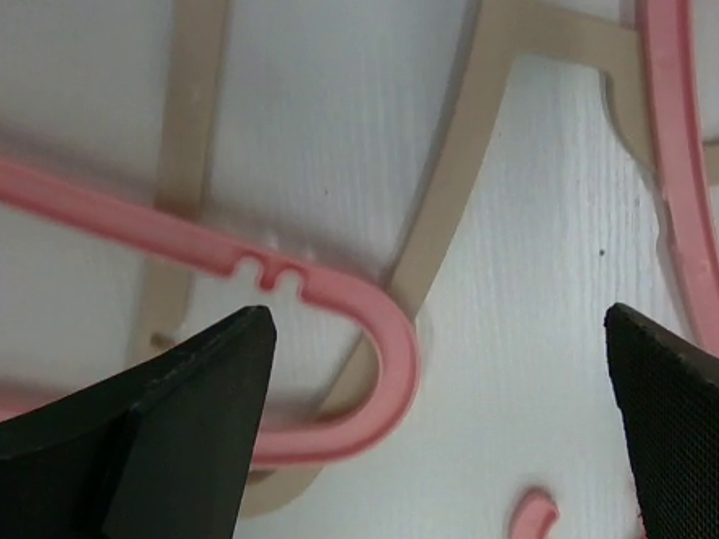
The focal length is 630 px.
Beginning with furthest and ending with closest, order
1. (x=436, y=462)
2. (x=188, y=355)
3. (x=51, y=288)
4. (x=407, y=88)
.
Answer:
1. (x=436, y=462)
2. (x=51, y=288)
3. (x=407, y=88)
4. (x=188, y=355)

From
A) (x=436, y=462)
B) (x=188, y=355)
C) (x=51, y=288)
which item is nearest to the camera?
(x=188, y=355)

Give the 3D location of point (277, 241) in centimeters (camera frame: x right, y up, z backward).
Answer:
(-3.0, 1.0, -23.7)

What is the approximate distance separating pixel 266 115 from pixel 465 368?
123mm

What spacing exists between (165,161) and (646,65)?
17.2cm

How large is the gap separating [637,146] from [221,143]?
0.493 ft

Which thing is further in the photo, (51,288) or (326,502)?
(326,502)

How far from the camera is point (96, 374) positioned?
0.255 meters

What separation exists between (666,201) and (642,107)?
0.038 m

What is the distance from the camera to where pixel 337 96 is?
21.9 cm

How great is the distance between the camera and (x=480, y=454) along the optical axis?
0.266 metres

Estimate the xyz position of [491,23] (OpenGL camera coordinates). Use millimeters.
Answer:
(45, 84, -209)

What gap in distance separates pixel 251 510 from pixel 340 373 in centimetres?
7.3

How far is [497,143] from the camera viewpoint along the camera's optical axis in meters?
0.223

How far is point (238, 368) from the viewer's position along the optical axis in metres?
0.132

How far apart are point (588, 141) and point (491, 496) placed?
0.510 ft

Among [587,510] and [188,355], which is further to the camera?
[587,510]

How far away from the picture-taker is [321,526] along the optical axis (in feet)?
0.911

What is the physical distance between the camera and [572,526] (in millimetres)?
278

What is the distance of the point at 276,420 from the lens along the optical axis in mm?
260

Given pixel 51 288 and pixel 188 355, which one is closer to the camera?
pixel 188 355

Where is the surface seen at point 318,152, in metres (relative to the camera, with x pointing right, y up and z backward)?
(-0.014, 0.041, -0.226)

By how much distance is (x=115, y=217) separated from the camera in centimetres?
22.8
